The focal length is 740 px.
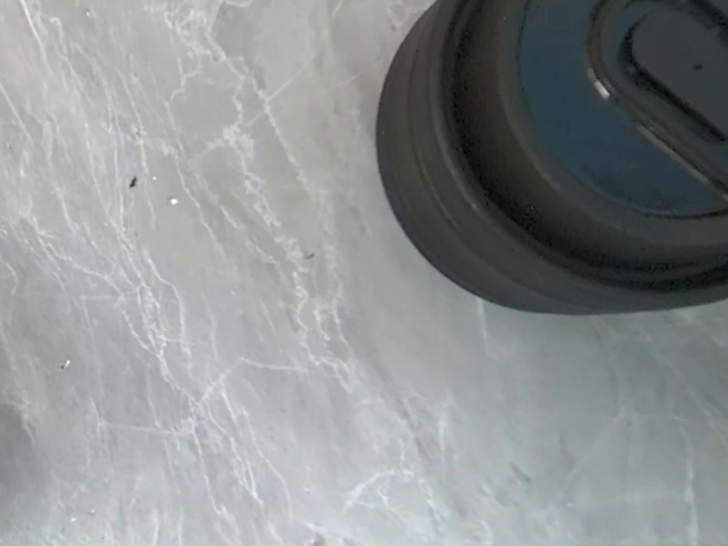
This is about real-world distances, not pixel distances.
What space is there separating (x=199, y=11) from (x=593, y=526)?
0.167m

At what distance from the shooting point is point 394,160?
8.08 inches

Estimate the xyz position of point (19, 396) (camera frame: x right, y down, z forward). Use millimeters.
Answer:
(-94, 33, 192)

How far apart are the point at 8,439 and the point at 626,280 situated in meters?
0.153

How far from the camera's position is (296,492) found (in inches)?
8.32

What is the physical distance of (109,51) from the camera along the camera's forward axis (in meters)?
0.200

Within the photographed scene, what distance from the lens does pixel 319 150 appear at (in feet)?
0.704

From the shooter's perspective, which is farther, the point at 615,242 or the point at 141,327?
the point at 141,327

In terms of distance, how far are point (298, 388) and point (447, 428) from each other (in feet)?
0.132

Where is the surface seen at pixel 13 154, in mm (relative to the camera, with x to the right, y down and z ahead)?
(-96, -32, 193)

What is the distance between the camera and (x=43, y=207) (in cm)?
19.4

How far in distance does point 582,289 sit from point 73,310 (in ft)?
0.399

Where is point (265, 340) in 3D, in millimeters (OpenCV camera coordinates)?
(-27, 17, 210)

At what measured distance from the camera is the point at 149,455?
201 millimetres

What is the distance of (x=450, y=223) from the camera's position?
0.193 m

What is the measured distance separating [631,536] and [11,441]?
16.6 cm

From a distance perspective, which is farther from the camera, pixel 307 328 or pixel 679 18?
pixel 307 328

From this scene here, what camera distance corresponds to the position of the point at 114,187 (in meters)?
0.200

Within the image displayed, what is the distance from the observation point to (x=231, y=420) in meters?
0.207

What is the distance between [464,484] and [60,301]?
118 millimetres
